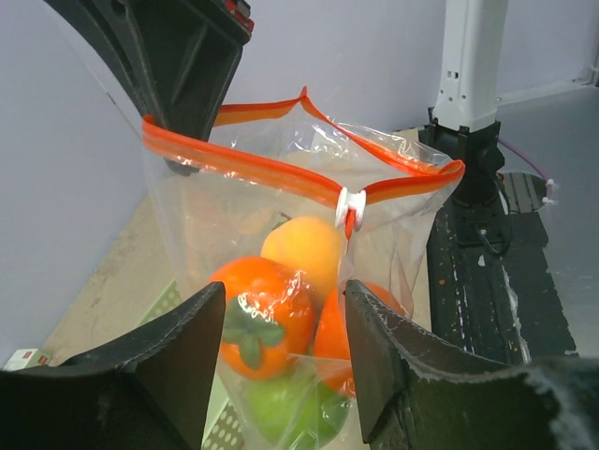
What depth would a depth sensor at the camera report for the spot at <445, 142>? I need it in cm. Roughly 48.5 centimetres.
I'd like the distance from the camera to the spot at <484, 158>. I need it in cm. 46.9 centimetres or so.
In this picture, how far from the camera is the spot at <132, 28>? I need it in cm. That's 17.3 centimetres.
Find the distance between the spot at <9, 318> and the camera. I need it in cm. I'd say 64.5 centimetres.
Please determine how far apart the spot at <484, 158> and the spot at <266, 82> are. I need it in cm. Approximately 50.5 centimetres.
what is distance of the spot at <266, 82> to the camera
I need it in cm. It's about 79.0 centimetres away.
